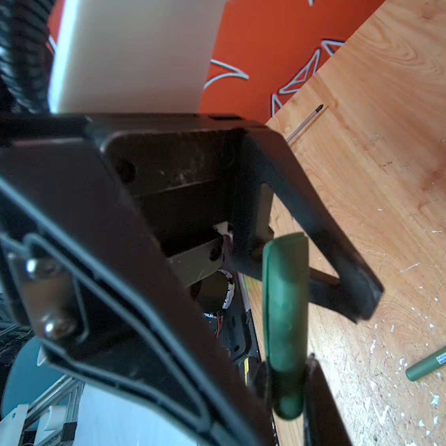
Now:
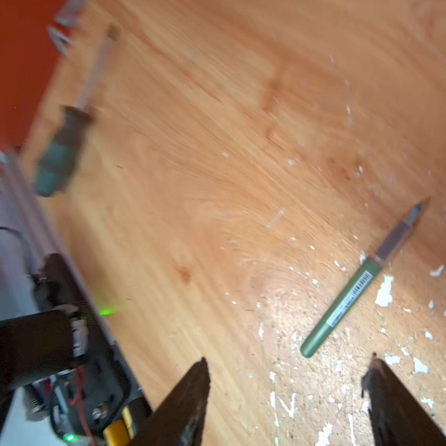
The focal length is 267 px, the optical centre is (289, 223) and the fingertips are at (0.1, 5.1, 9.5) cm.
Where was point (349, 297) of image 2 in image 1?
out of view
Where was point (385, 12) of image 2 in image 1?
out of view
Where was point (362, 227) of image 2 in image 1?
out of view
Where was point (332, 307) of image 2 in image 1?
[442, 350]
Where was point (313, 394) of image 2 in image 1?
[405, 413]
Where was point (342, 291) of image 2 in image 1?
out of view
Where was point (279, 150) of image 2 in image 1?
[427, 220]
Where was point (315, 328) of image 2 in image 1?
[421, 361]
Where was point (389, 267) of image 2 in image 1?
out of view
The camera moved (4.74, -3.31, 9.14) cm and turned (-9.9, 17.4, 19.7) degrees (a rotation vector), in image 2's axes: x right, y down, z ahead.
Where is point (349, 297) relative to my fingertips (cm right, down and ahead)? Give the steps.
Same point in image 1: out of view, so can't triangulate
Estimated depth ≈ 17.5 cm
Right of the camera ≈ 3.9 cm
Down from the camera ≈ 4.5 cm
From the fingertips = (right, down, depth) - fingertips = (3.9, 4.5, 17.5) - (0.1, 5.1, 9.5) = (3.8, -0.6, 8.0) cm
Between the fingers? no
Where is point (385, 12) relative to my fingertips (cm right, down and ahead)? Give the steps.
Same point in image 1: out of view, so can't triangulate
Estimated depth ≈ 18.5 cm
Right of the camera ≈ 6.7 cm
Down from the camera ≈ -13.6 cm
From the fingertips = (right, down, depth) - fingertips = (6.7, -13.6, 18.5) - (0.1, 5.1, 9.5) = (6.6, -18.7, 9.0) cm
Between the fingers? no
